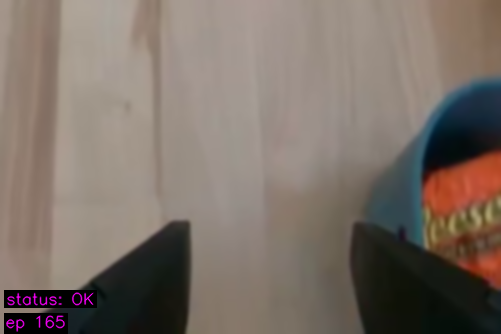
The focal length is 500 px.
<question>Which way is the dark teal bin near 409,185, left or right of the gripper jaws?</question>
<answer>Right.</answer>
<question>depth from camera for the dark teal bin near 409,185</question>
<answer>15.8 centimeters.</answer>
